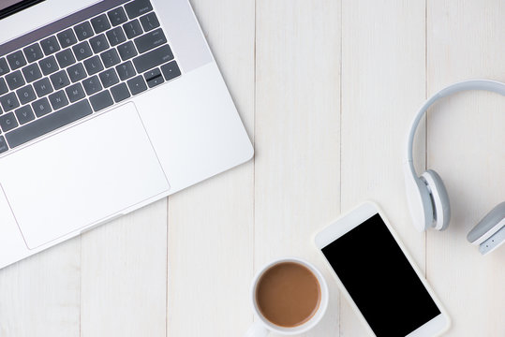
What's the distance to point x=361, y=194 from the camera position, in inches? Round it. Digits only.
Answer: 32
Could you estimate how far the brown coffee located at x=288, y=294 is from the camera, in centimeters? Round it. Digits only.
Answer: 78
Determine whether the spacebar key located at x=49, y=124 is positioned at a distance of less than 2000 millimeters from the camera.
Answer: yes
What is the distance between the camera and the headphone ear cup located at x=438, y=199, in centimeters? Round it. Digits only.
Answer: 76
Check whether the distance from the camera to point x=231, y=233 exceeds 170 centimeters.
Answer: no
